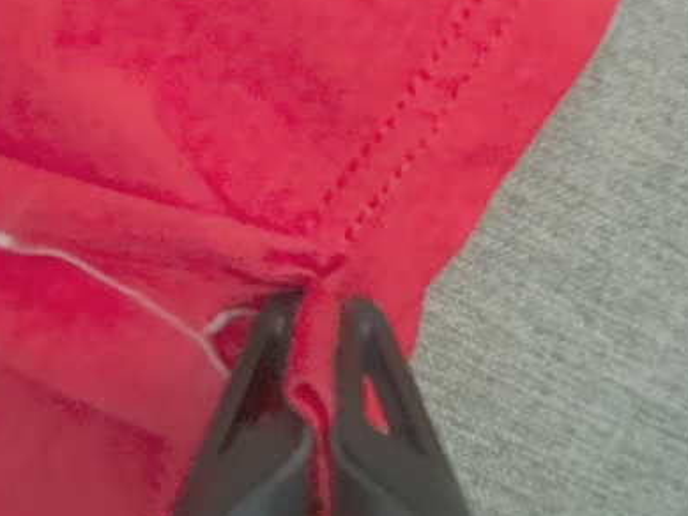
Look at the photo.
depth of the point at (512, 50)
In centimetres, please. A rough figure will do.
About 12 cm.

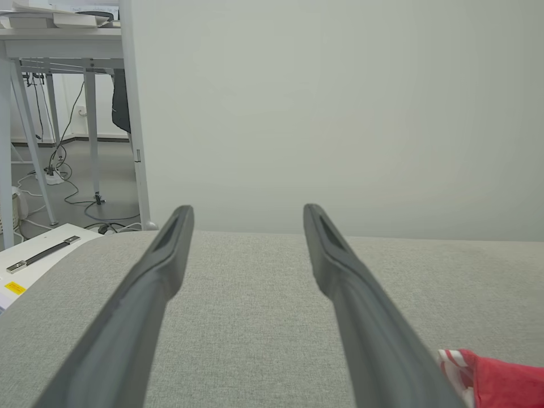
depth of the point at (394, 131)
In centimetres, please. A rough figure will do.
About 62 cm.

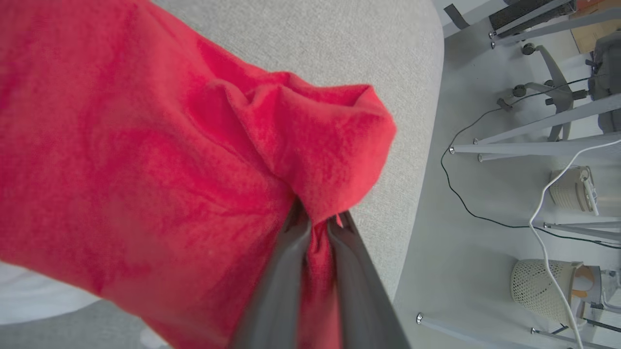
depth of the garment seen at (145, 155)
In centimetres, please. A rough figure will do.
About 11 cm.

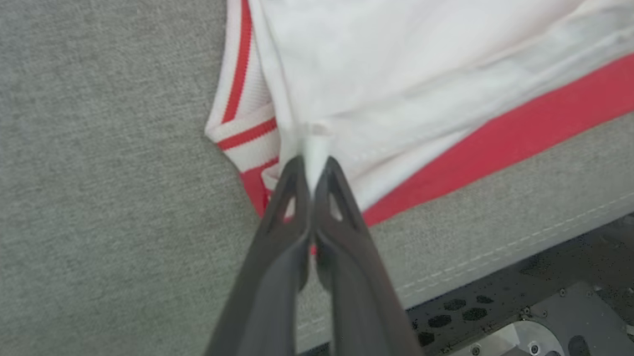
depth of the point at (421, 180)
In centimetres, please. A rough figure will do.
About 15 cm.

